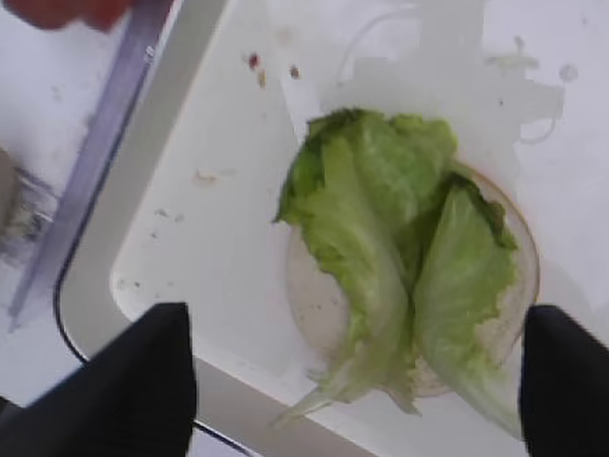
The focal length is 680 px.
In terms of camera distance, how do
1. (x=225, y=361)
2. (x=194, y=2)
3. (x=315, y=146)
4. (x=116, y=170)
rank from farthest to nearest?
1. (x=225, y=361)
2. (x=116, y=170)
3. (x=194, y=2)
4. (x=315, y=146)

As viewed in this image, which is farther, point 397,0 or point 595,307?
point 595,307

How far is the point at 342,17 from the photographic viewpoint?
233 millimetres

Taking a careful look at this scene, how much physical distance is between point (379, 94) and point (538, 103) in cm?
5.6

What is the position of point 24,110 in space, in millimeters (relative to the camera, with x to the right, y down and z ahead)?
(-107, -46, 269)

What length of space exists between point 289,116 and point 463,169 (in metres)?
0.07

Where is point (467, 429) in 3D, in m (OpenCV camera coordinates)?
(0.066, 0.081, 0.280)

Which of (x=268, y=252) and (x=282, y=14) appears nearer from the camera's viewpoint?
(x=282, y=14)

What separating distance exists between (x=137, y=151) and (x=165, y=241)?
1.68 inches

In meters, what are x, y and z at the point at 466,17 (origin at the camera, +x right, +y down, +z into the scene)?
(0.055, -0.072, 0.225)

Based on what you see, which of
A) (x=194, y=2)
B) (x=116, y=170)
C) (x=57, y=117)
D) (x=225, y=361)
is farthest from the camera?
(x=225, y=361)

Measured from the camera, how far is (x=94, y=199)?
0.25 metres

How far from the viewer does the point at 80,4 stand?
0.21 metres

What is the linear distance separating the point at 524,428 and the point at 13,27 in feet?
0.75

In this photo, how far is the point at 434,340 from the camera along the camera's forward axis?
0.752ft

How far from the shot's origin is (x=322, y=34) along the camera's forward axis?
0.776ft

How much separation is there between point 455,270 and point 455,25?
8.4cm

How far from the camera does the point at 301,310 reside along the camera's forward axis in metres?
0.26

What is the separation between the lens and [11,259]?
0.29m

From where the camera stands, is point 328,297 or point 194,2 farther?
point 328,297

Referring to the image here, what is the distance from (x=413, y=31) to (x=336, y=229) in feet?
0.24

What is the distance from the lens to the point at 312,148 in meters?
0.20

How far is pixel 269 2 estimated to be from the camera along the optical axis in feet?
0.78
